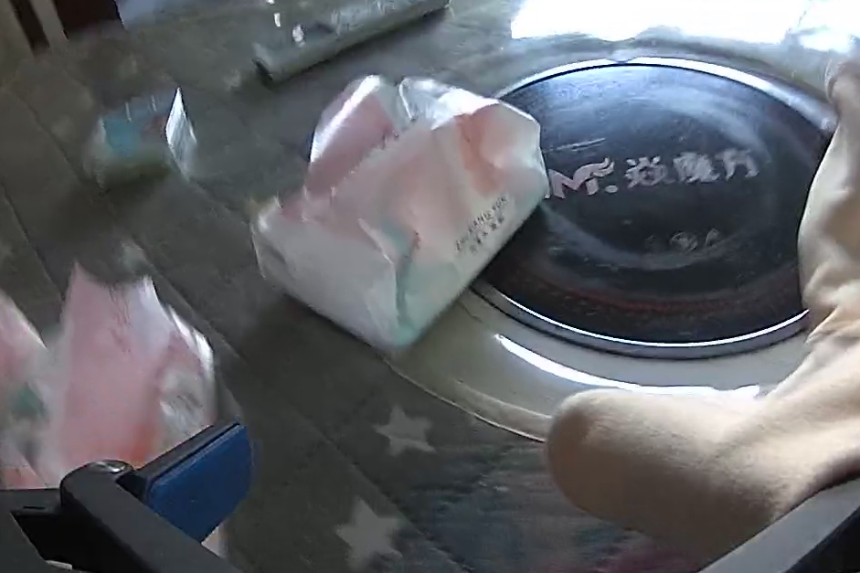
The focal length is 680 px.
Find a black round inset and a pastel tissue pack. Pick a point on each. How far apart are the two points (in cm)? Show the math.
Black round inset: pixel (660, 216), depth ≈ 31.8 cm
Pastel tissue pack: pixel (404, 216), depth ≈ 24.6 cm
Gap in the image plane ≈ 11.5 cm
Depth gap = 31.8 - 24.6 = 7.2 cm
Distance = √(gap in the image plane² + depth gap²) = √(11.5² + 7.2²) = 13.6 cm
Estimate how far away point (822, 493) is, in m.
0.088
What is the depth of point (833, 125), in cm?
35.5
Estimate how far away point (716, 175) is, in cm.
33.5
